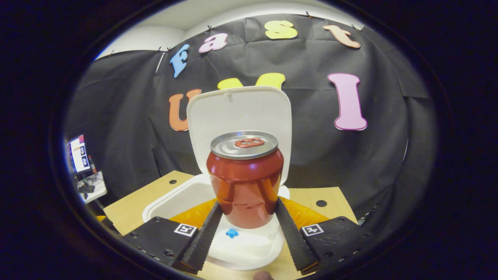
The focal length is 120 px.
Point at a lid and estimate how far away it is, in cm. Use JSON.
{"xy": [239, 145], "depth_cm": 9.2}
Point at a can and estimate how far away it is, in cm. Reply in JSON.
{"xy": [244, 164], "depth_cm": 8.0}
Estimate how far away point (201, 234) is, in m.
0.063
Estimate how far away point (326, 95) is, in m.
0.416
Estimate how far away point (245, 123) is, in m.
0.192
